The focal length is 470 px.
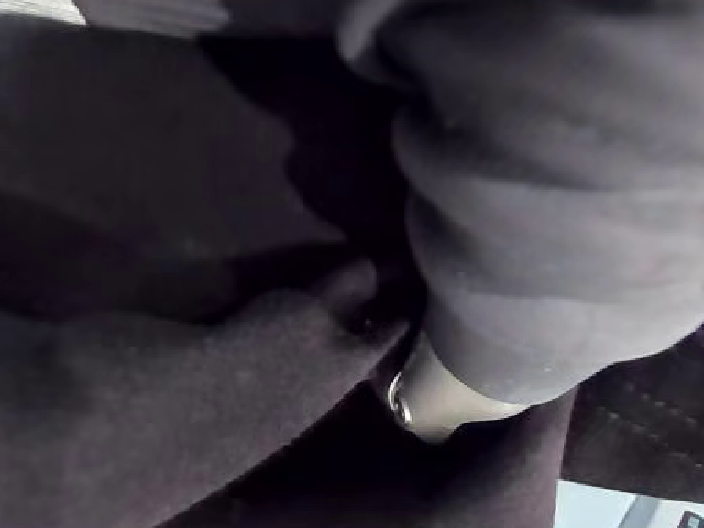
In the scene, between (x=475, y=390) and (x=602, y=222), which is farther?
(x=475, y=390)

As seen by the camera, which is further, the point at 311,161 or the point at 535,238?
the point at 311,161

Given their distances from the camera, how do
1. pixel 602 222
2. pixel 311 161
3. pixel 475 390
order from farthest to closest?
pixel 311 161 → pixel 475 390 → pixel 602 222

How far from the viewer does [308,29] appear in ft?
0.284

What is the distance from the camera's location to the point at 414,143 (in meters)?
0.062

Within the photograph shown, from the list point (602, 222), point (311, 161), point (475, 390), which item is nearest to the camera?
point (602, 222)

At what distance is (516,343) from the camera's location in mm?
64

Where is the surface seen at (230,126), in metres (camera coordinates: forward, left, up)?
(0.100, 0.023, 0.026)

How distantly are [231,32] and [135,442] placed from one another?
74 millimetres

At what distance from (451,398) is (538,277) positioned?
0.028 metres

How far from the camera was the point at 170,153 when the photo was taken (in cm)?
10.0

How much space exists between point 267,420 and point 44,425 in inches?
1.34

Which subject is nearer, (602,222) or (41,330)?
(602,222)

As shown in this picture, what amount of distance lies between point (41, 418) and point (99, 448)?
1.0cm

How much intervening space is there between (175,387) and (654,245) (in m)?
0.075

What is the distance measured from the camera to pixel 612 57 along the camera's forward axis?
41mm

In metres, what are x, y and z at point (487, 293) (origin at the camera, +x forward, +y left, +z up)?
(0.063, -0.019, -0.004)

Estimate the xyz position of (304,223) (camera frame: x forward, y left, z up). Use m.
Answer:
(0.093, 0.009, 0.007)

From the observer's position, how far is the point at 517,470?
84 mm

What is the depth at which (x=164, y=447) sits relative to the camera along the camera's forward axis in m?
0.082

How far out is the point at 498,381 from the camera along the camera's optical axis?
0.068m

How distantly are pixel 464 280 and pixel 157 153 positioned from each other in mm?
68

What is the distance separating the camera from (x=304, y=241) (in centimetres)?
9.1
